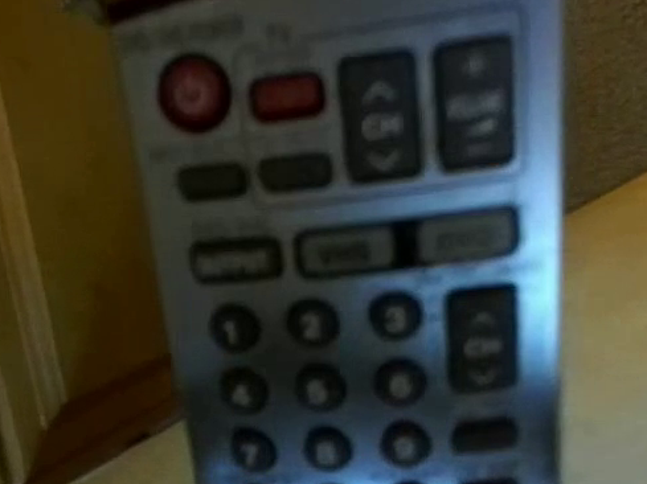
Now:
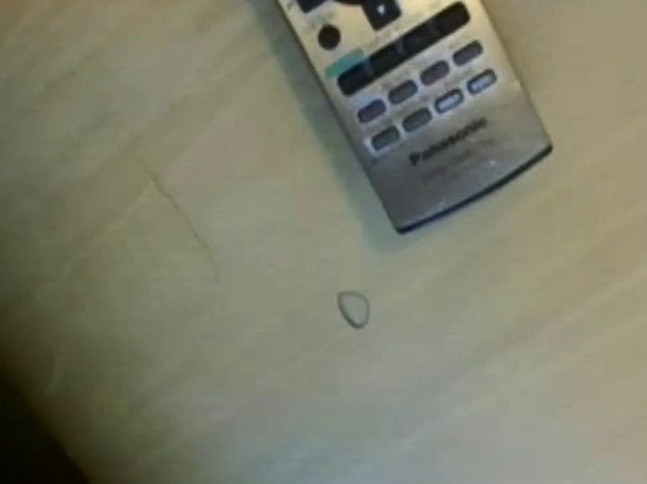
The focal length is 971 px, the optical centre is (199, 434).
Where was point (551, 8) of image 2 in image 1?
out of view
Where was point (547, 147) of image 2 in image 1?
out of view
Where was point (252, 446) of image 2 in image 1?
out of view
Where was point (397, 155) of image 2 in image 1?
out of view
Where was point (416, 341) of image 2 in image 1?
out of view
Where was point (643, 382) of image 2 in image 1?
out of view
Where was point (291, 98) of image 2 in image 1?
out of view
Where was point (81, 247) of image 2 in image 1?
out of view
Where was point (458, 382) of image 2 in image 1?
out of view
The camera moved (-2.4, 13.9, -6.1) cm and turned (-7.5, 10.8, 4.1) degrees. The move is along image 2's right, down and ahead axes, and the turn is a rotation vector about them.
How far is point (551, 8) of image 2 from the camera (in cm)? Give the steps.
In image 1: out of view, so can't triangulate
Estimated depth ≈ 27.6 cm
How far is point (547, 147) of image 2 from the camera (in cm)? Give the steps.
In image 1: out of view, so can't triangulate
Estimated depth ≈ 28.9 cm
